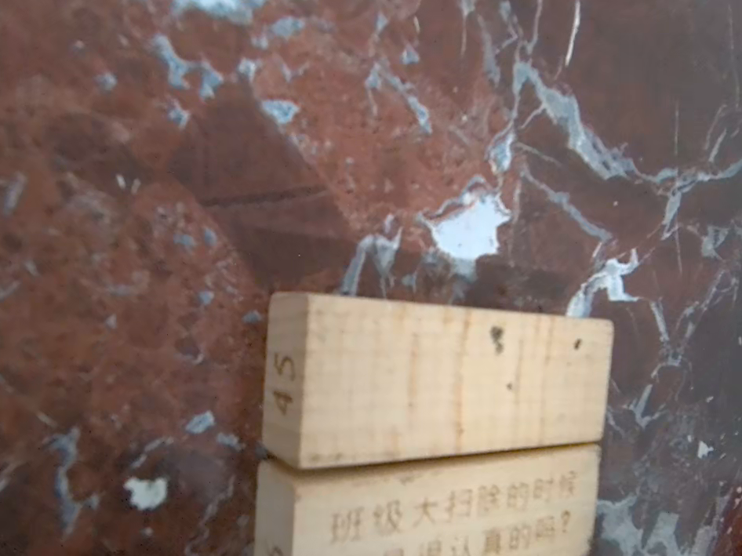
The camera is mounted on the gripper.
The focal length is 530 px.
Prompt: Give me the width of the plain tan plank at <393, 380>, please. [millimetres] No need to be exact. Return JSON.
Response: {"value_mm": 24}

Prompt: Looking at this photo, what's the depth of the plain tan plank at <393, 380>, in millimetres? No need to be exact. Return JSON.
Response: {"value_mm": 86}

